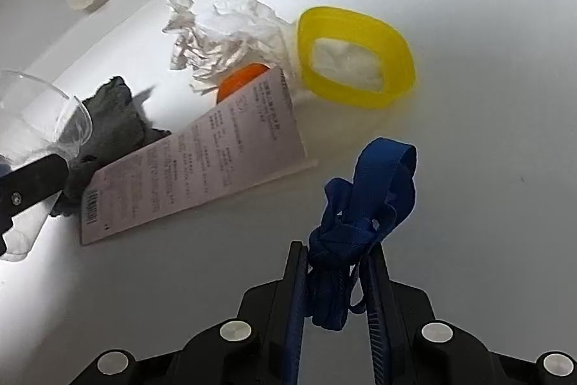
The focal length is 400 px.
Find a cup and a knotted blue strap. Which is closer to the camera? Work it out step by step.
Cup: pixel (29, 120), depth ≈ 16.4 cm
Knotted blue strap: pixel (369, 207), depth ≈ 11.8 cm
Compare the depths: 11.8 < 16.4
Closer: knotted blue strap
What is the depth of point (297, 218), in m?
0.203
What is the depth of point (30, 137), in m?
0.164
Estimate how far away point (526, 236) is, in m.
0.162
